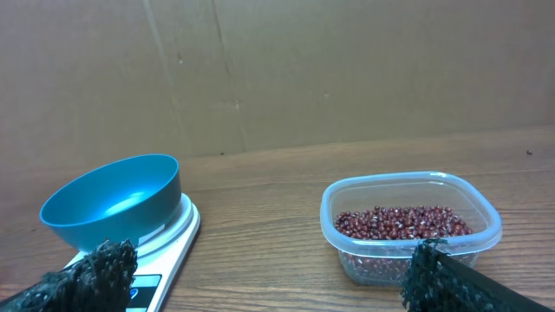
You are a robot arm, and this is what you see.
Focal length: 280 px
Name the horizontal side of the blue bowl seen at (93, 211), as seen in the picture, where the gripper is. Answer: right
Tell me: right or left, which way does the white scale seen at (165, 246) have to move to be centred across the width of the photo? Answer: right
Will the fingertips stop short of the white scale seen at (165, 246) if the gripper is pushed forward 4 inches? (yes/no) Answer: yes
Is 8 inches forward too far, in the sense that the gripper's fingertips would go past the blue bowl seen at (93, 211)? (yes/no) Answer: no
